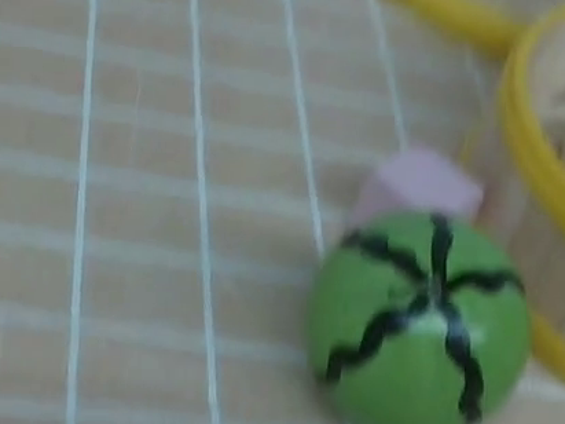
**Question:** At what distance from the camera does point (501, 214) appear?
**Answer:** approx. 486 mm

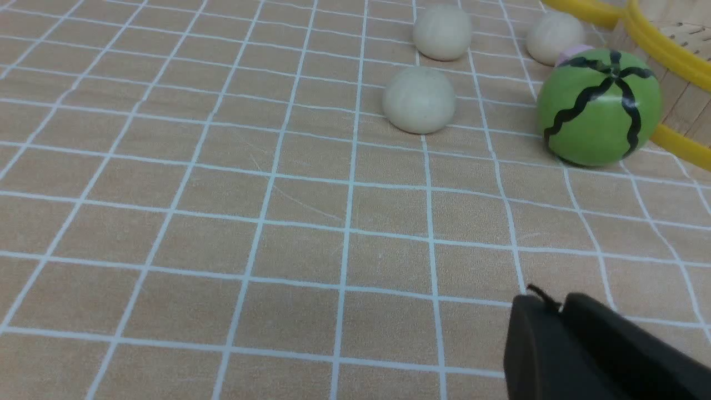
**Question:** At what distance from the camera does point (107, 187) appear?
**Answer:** approx. 280 mm

